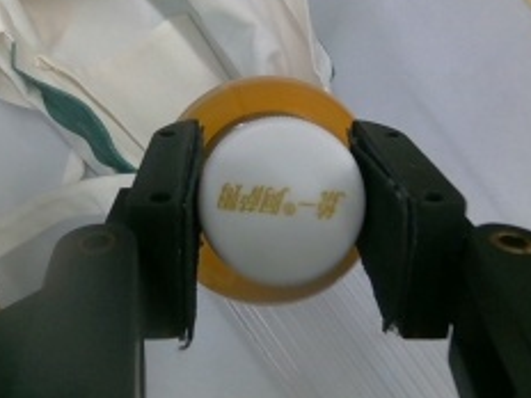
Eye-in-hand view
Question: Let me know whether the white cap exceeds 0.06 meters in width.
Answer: No

